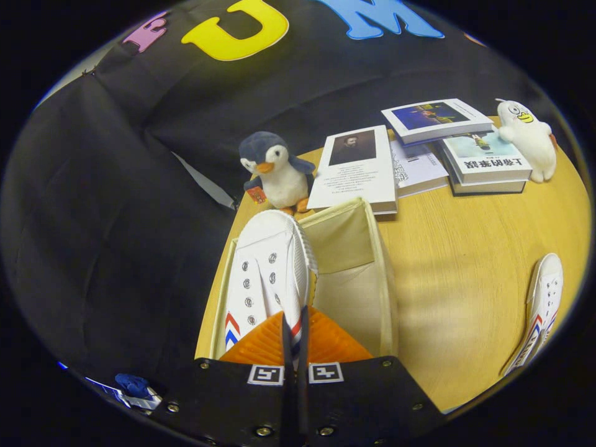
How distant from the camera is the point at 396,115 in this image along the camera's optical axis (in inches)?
15.14

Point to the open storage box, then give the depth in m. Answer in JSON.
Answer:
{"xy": [364, 273], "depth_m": 0.319}

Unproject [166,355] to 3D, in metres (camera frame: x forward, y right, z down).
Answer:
(0.509, -0.528, 0.597)

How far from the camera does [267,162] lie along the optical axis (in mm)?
390

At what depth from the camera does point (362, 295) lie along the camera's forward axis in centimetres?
30.0

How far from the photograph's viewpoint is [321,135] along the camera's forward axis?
26.93 inches

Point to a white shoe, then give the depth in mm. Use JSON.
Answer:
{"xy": [264, 277], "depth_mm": 153}

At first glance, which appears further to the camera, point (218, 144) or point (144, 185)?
point (218, 144)

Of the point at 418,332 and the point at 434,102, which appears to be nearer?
the point at 418,332

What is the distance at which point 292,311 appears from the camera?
123 mm

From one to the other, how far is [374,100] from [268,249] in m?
0.668

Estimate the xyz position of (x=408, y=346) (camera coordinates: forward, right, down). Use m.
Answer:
(0.221, 0.171, 0.212)

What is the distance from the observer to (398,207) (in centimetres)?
36.8

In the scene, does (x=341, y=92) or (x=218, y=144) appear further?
(x=218, y=144)

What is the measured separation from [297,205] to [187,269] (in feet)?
1.932

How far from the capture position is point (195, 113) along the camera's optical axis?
24.22 inches

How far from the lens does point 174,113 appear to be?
60.4 centimetres

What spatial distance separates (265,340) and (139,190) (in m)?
0.838

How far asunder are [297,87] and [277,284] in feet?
2.228
